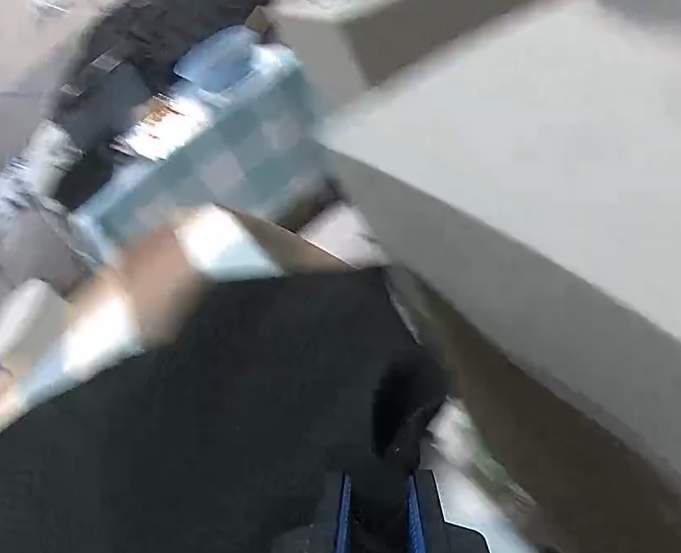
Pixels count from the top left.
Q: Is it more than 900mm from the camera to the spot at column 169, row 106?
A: Yes.
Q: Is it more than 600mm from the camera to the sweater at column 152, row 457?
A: No.
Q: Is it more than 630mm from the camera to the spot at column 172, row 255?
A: No.
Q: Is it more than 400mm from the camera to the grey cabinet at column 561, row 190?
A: No.
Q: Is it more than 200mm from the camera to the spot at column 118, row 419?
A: Yes.
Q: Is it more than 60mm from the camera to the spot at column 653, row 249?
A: Yes.
